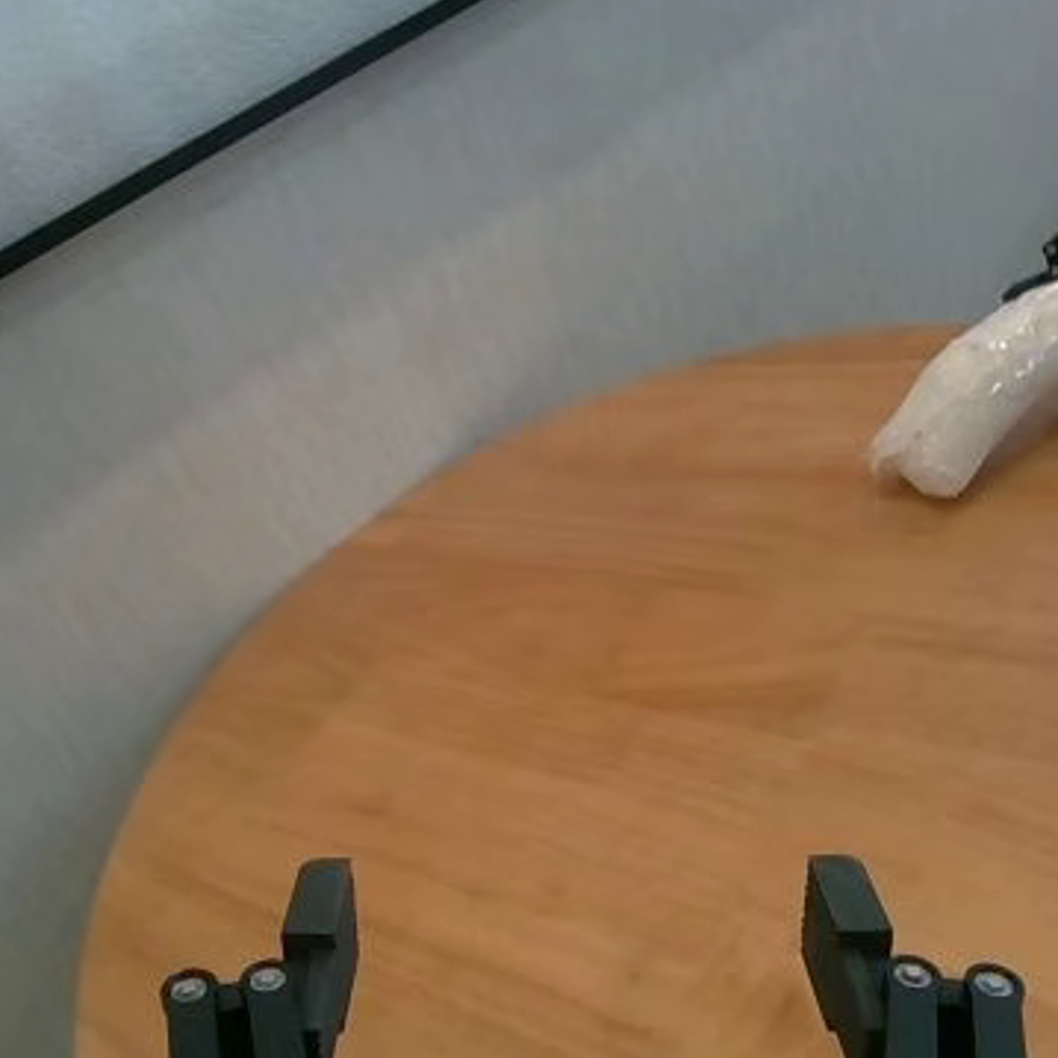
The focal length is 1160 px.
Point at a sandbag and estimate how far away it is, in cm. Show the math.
Position in the image: (982, 393)
Edges: (956, 339), (1027, 415)
Size in pixels = √((1027 - 956)² + (415 - 339)²) = 104 px
True size ≈ 4.6 cm
Depth = focal length × true size / size in pixels = 1160 × 4.6 / 104 = 51.3 cm
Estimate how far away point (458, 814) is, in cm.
50.0
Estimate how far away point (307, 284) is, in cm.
66.4
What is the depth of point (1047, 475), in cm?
52.5
